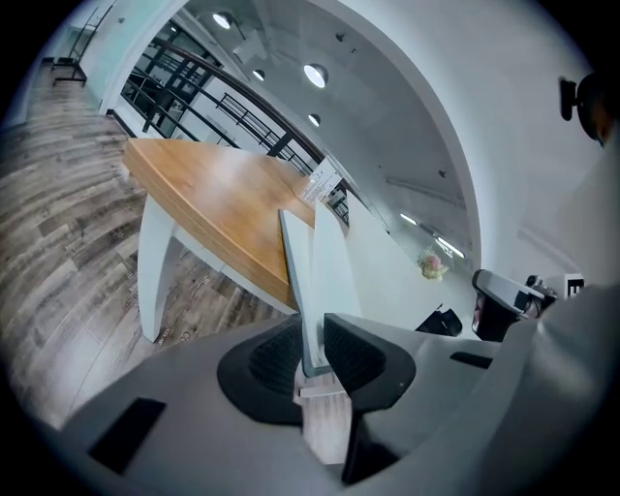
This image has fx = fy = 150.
Of the surface at (x=369, y=337) and the surface at (x=210, y=150), the one with the larger depth is the surface at (x=210, y=150).
In this image, the depth of the surface at (x=230, y=335) is roughly 70 millimeters.
Measured from the camera, the farther of the surface at (x=335, y=151) and the surface at (x=187, y=200) is the surface at (x=335, y=151).
